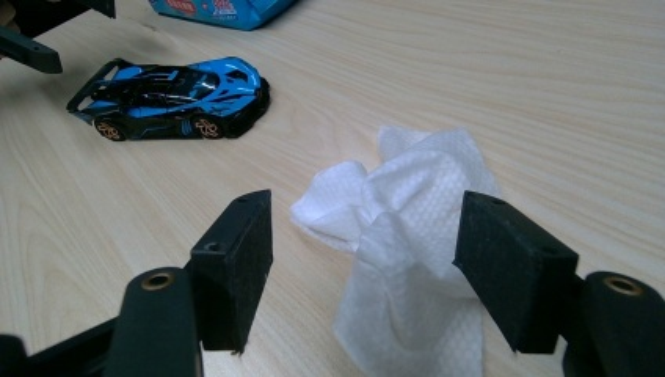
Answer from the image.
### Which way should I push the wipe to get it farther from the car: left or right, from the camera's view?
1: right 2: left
1: right

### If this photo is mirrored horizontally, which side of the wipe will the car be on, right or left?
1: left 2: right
2: right

